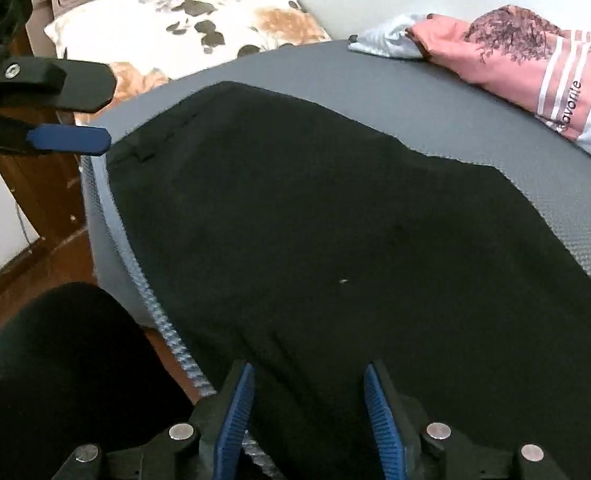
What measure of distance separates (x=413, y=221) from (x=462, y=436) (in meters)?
0.135

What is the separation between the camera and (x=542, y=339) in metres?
0.125

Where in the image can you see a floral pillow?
(193, 25)

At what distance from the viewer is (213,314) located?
153mm

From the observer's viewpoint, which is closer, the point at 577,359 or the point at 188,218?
the point at 577,359

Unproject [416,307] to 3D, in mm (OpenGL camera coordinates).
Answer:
(57, -31, -145)

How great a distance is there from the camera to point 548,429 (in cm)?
9.5

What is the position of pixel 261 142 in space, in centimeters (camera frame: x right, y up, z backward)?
(-2.6, 7.5, -24.3)

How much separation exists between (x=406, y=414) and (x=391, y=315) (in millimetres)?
69

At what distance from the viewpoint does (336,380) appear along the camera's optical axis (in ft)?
0.397

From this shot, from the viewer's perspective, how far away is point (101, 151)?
0.179 meters

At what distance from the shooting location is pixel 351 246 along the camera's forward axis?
0.174 metres

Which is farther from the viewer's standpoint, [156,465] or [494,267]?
[494,267]

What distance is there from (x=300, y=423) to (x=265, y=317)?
5.1cm

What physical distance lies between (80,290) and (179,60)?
508mm

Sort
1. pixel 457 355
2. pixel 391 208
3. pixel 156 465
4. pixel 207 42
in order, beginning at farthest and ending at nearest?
pixel 207 42 > pixel 391 208 > pixel 457 355 > pixel 156 465

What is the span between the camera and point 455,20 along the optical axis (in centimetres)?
44.6

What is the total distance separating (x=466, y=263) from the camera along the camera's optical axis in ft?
0.524

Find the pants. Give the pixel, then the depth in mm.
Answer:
[337, 243], 176 mm
